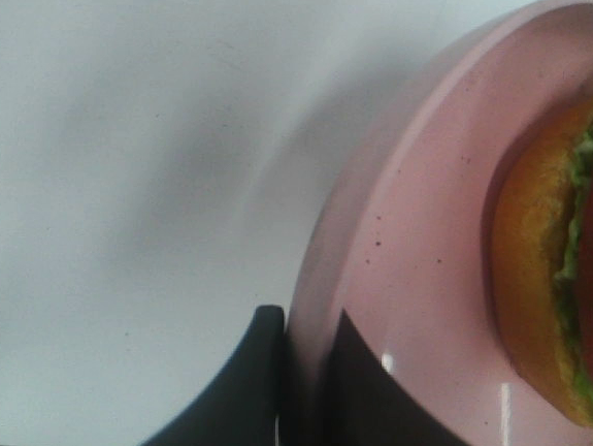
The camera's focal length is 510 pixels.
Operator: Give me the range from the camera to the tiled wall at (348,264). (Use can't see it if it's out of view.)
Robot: can't see it
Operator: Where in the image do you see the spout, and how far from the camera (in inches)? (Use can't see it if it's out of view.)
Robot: can't see it
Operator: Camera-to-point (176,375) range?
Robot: I'd estimate 8.1 in.
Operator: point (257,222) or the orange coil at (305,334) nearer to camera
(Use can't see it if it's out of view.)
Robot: can't see it
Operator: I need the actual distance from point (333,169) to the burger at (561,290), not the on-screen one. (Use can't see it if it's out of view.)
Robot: Straight line: 4.4 in.
